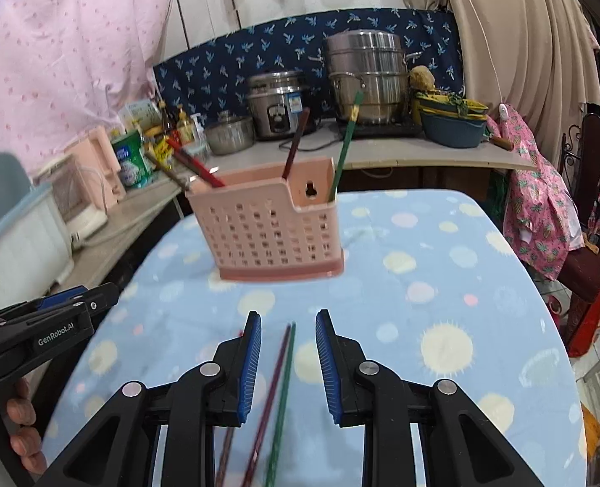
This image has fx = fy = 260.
Is the pink holder at (269, 230) nearer to the camera than the loose chopsticks at (281, 412), or the other way round? Reply in plain English. Answer: That would be the loose chopsticks.
Guess how far point (491, 137) is from the lens. I need it in m. Reply in plain English. Answer: The camera is 0.696m from point (491, 137).
For the log: distance between the loose chopsticks at (281, 412) and the pink holder at (269, 230) (m)? Reply in plain English. Answer: 0.208m or so.
Give the depth of point (461, 149) relative to the camera. I need it in m. Reply in plain English. Answer: Roughly 0.648m from the viewpoint.
Quick one: depth of the blue spotted cloth at (433, 268) (m)? Reply in plain English. Answer: Looks like 0.327m.
